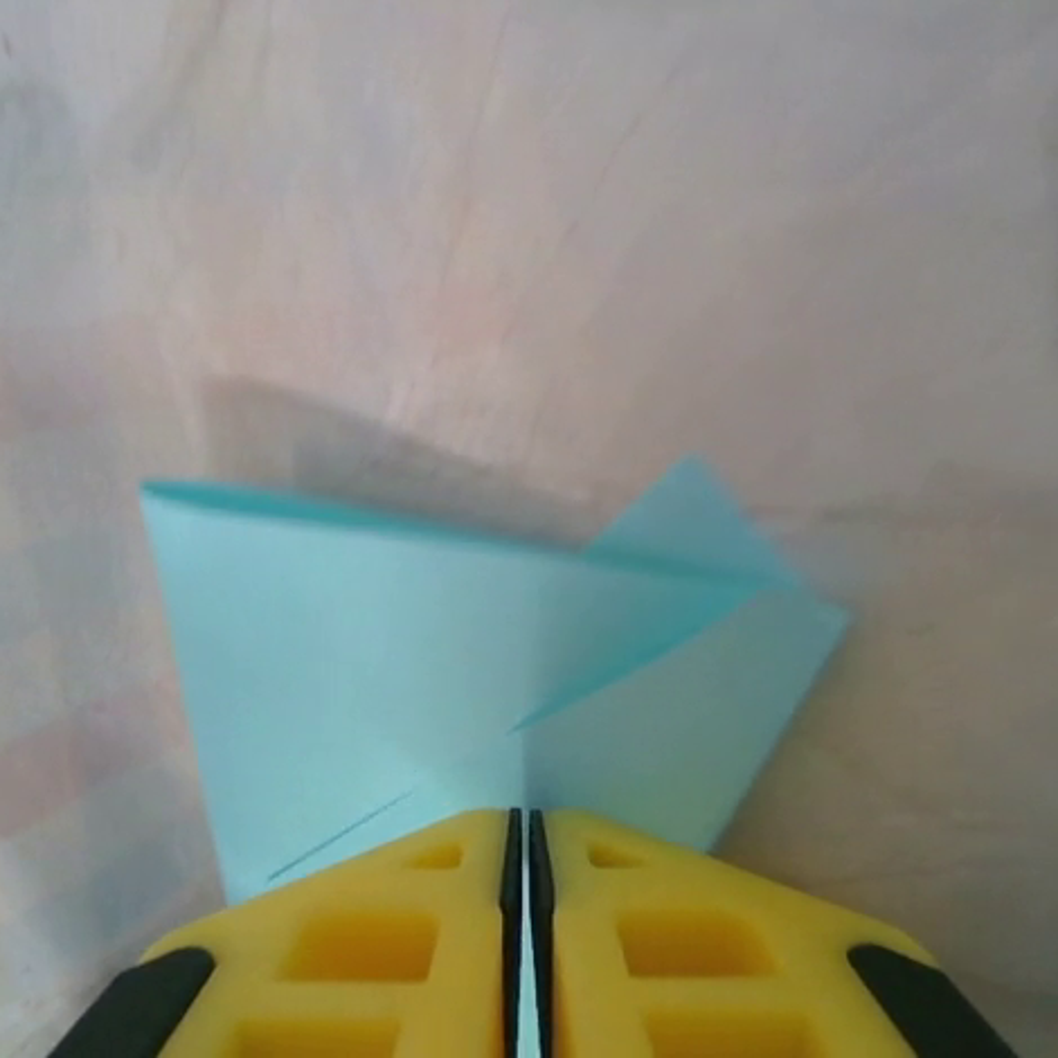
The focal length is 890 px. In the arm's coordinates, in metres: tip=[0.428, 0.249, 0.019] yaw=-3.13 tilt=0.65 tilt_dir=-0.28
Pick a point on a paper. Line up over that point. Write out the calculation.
Paper: at (395, 674)
Where the gripper would land: (557, 825)
Error right in the image ≈ -0.017 m
Error up in the image ≈ 0.016 m
Image right, in the arm's axes = (cos(yaw), sin(yaw)) = (cos(-3.13), sin(-3.13)) = (-1.000, -0.012)
Image up, in the arm's axes = (-sin(yaw), cos(yaw)) = (0.012, -1.000)
Move = error right × image right + error up × image up = -0.017 × (-1.000, -0.012) + 0.016 × (0.012, -1.000) = (0.017, -0.016) m
New position = tip + move = (0.428, 0.249) + (0.017, -0.016) = (0.445, 0.233) m
Length of the move = √(0.017² + (-0.016)²) = 0.023 m
Lined up before moving (within 0.02 m)? 0.023 ≥ 0.02, so no
